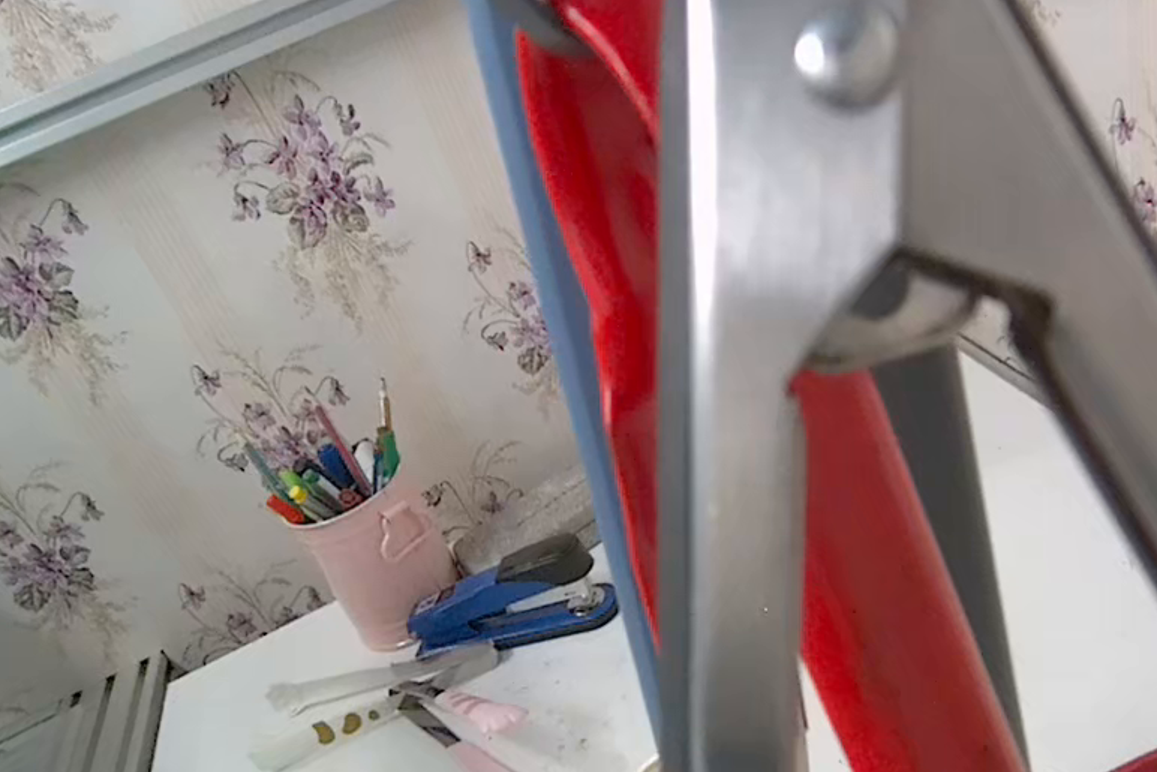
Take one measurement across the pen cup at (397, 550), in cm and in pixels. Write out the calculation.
Physical span: about 8.7 cm
Edge pixels: (333, 593), (437, 524)
Span in the image = sqrt((437 - 333)^2 + (593 - 524)^2) = 125 px
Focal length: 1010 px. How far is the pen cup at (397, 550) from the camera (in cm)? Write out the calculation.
Depth = focal length * physical span / span in the image = 1010 * 8.7 / 125 = 70.3 cm
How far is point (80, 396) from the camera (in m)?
0.78
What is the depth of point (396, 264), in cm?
81.3
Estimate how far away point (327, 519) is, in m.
0.73
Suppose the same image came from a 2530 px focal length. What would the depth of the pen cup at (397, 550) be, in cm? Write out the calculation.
Depth = focal length * physical span / span in the image = 2530 * 8.7 / 125 = 176.1 cm
